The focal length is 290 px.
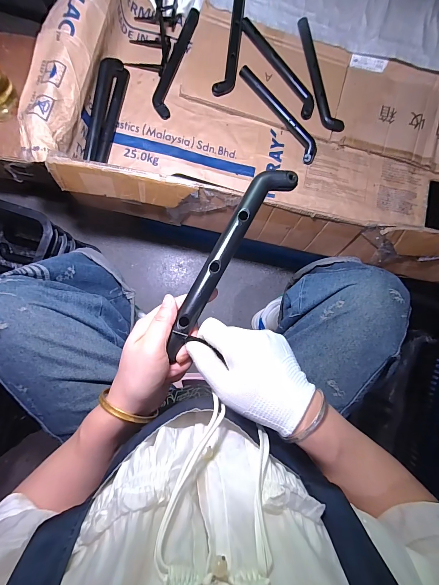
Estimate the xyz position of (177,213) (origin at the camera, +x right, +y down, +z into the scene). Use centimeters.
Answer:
(-8.4, -15.7, 57.4)

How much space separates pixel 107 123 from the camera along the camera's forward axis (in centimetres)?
60.0

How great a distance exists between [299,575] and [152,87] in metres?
0.780

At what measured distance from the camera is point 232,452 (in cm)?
26.0

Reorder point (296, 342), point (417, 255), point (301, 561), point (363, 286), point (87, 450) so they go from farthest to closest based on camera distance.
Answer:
point (417, 255), point (296, 342), point (363, 286), point (87, 450), point (301, 561)

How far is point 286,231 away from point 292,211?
6.8cm

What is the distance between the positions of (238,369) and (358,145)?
0.641m

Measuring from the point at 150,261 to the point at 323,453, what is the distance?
0.698 m

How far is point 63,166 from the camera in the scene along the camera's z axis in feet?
1.558

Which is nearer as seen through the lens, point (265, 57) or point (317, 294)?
point (317, 294)

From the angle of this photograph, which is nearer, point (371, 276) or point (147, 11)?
point (371, 276)

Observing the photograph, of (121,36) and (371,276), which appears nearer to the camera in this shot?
(371,276)

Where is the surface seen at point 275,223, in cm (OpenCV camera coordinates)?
(11.3, -13.8, 57.9)

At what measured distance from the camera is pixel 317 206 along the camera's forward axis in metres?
0.649

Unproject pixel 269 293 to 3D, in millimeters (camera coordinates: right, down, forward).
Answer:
(152, 3, 880)

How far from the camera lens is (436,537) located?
0.737 ft

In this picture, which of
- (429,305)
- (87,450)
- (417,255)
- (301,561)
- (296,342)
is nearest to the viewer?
(301,561)

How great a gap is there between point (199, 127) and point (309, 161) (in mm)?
257

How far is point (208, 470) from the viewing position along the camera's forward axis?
0.795 ft

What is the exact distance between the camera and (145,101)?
62.2 cm

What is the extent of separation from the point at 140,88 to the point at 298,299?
1.838ft

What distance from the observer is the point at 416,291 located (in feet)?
2.715

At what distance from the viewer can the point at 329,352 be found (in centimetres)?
42.9
